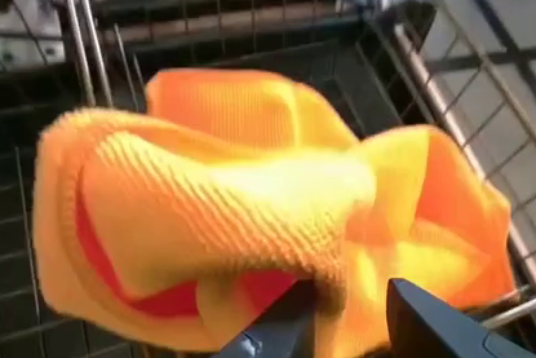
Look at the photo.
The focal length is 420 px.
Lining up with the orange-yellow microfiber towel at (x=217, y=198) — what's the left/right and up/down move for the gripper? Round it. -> left: 3 cm, up: 3 cm
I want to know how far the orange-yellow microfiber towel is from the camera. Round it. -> 10 cm
